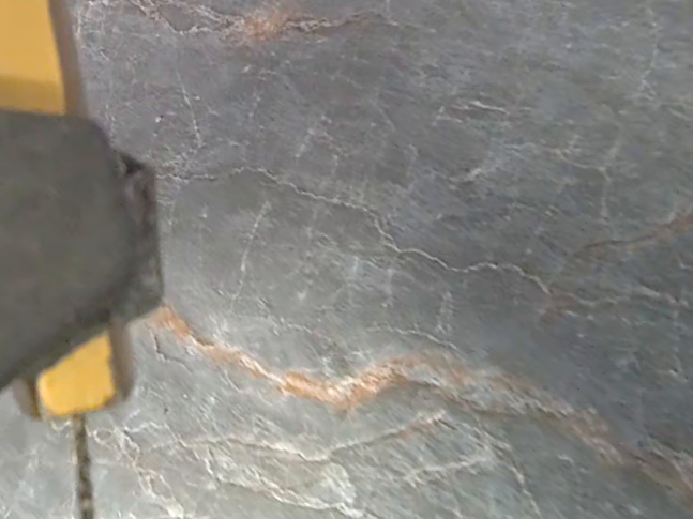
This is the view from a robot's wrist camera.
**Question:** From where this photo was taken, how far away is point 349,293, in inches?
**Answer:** Point 349,293 sits about 8.9in away.

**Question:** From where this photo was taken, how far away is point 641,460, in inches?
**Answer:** Point 641,460 sits about 8.3in away.

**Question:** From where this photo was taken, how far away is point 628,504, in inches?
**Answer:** Point 628,504 sits about 8.3in away.

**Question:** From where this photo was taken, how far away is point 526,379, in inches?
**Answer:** Point 526,379 sits about 8.5in away.

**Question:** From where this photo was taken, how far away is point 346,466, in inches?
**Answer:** Point 346,466 sits about 8.5in away.

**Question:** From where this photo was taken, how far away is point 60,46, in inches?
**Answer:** Point 60,46 sits about 2.7in away.

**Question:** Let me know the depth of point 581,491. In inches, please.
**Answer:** I'd estimate 8.3in.

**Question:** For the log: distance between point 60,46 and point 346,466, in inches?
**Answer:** roughly 6.6in

